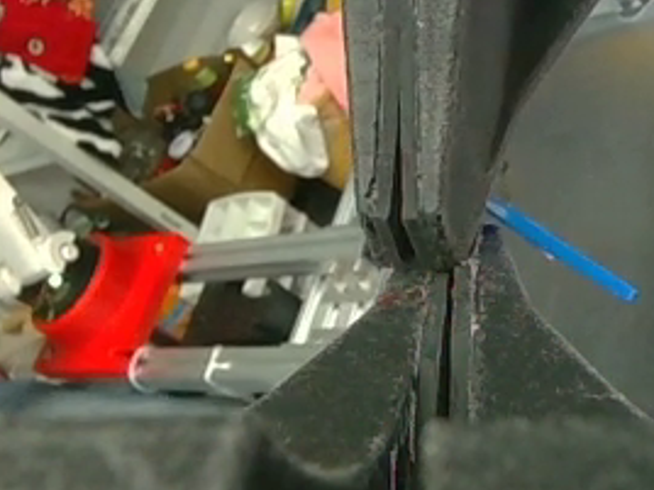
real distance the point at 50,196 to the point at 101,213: 5.3in.
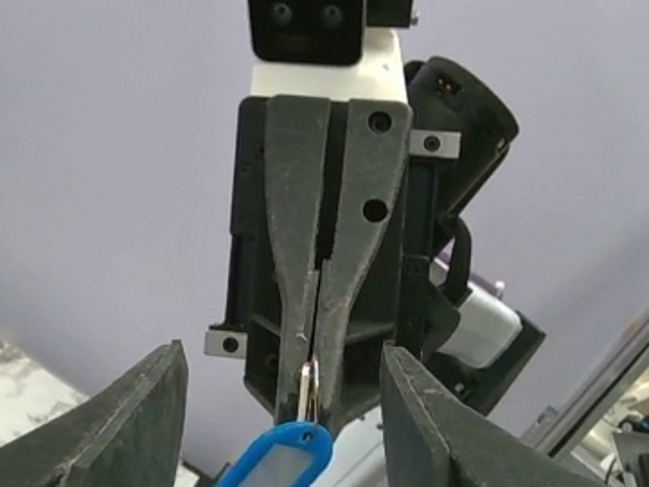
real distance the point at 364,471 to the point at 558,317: 13.6in.
